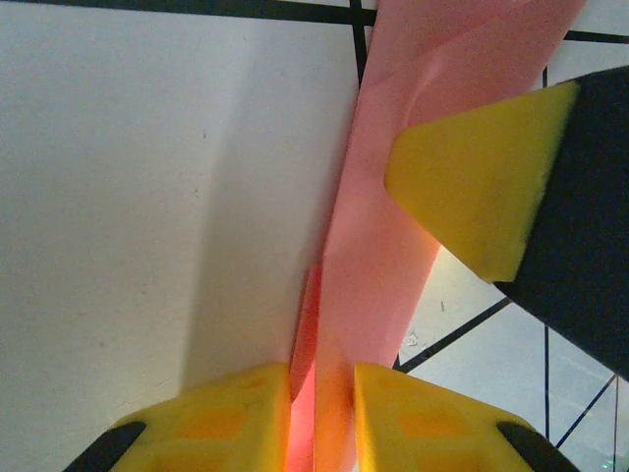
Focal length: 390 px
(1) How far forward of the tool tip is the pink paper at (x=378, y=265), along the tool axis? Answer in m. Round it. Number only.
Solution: 0.02
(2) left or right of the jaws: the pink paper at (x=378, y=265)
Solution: right
